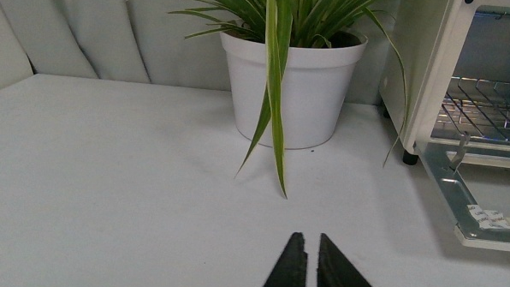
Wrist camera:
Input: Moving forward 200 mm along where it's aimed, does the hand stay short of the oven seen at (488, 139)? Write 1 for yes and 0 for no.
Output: 1
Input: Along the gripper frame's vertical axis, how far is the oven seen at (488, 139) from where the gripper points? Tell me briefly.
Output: Move 7.6 cm down.
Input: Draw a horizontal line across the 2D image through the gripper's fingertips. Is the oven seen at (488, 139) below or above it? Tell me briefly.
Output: In the 2D image, the oven seen at (488, 139) is above the gripper's fingertips.
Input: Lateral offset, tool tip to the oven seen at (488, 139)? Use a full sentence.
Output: The horizontal offset in the image from the tool tip to the oven seen at (488, 139) is 22.5 cm to the right.
